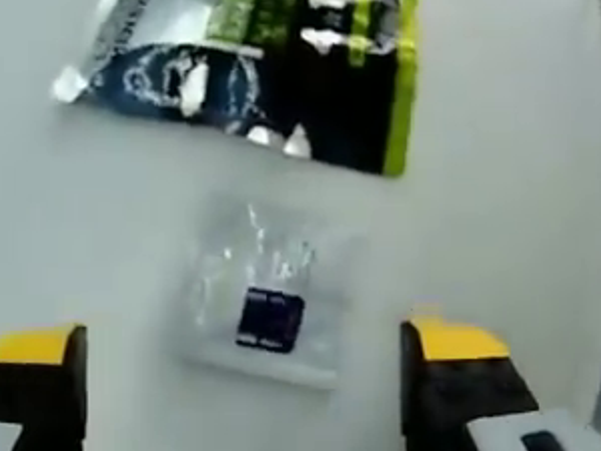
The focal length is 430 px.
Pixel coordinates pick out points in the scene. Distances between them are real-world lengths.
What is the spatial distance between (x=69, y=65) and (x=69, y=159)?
0.160 ft

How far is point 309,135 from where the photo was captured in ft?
0.545

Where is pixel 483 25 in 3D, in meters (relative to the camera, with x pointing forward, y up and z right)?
(0.187, 0.096, 0.099)

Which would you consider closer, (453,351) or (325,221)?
(453,351)

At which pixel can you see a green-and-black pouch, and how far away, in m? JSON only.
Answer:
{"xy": [251, 41], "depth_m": 0.170}

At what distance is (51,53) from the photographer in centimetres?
16.8

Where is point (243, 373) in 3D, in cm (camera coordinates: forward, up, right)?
(14.9, -5.5, -1.9)

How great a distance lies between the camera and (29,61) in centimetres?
16.7

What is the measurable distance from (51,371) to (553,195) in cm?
19.8

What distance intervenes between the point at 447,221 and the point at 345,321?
2.22 inches

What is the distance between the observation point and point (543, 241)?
0.167 metres

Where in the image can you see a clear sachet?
(267, 295)

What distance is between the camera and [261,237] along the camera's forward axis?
159mm

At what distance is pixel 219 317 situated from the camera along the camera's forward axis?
0.499 feet

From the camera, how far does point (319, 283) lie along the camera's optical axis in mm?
157

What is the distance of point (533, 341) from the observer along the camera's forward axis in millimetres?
158

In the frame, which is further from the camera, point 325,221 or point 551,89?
point 551,89

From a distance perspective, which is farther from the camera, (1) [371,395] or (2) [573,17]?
(2) [573,17]

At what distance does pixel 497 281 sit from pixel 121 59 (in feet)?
0.617
